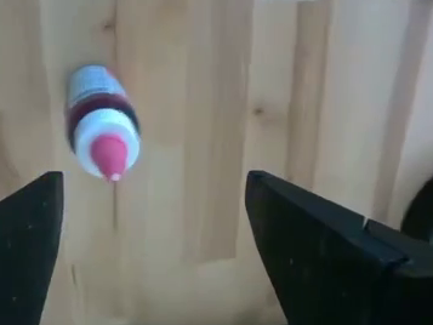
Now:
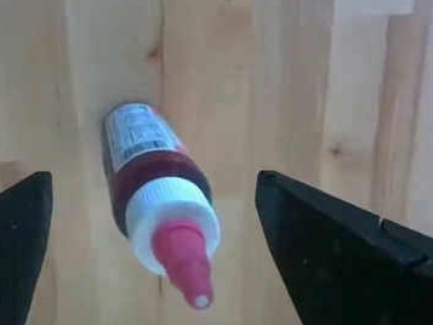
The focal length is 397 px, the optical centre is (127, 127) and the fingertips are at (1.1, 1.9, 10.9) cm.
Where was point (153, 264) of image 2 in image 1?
[92, 167]
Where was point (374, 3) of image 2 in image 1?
out of view
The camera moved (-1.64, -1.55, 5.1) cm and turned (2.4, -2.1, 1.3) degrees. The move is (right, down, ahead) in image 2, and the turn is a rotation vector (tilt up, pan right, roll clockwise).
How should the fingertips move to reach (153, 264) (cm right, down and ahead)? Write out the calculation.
Same point in image 1: (92, 167)
Lens distortion: small
Corrected for the turn = (92, 167) rotated by (-2.4, 2.1, -1.3) degrees = (108, 184)
Disparity in y = 184 - 264 = -80 px
Pixels from centre = 184 - 127 = 57 px
Depth = (focal length * move down - pixels from centre * move ahead) / disparity = (397 * (-1.55) - 57 * 5.1) / (-80) = (-615.35 - 290.7) / (-80) = -906.05 / (-80) = 11.3 cm
Right of the camera = (x - centre x) * depth / focal length = (153 - 127) * 11.3 / 397 = 0.7 cm
Down from the camera = (y - centre y) * depth / focal length = (264 - 127) * 11.3 / 397 = 3.9 cm
Offset = (right, down, depth) - fingertips = (0.7, 3.9, 11.3) - (1.1, 1.9, 10.9) = (-0.4, 2.0, 0.4) cm
Between the fingers? no
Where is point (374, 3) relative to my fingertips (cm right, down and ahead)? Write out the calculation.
Same point in image 1: out of view, so can't triangulate
Depth: about 19.8 cm
Right of the camera: about 12.5 cm
Down from the camera: about -6.3 cm
Offset = (right, down, depth) - fingertips = (12.5, -6.3, 19.8) - (1.1, 1.9, 10.9) = (11.4, -8.2, 8.9) cm
Between the fingers? no
